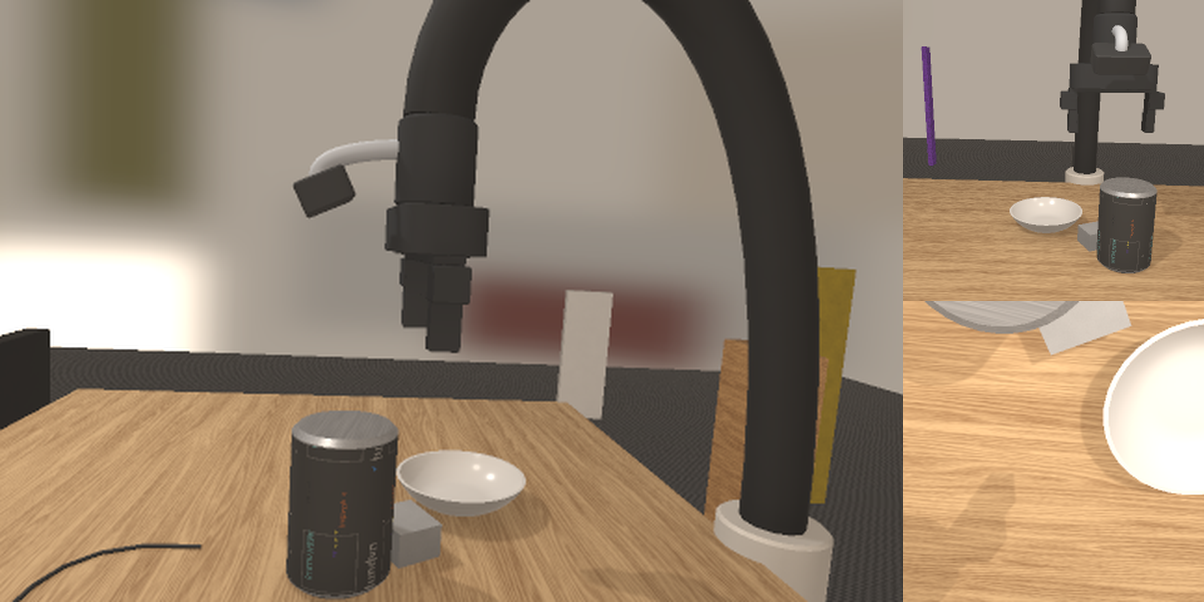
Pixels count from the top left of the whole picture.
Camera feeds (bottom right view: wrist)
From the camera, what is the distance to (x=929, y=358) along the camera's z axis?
0.908 ft

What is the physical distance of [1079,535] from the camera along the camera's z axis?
1.168 ft

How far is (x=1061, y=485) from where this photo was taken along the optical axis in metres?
0.329

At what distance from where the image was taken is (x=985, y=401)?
11.51 inches

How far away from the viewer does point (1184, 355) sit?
10.35 inches

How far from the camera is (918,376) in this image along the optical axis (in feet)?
0.932

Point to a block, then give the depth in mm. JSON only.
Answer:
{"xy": [1089, 315], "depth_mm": 230}
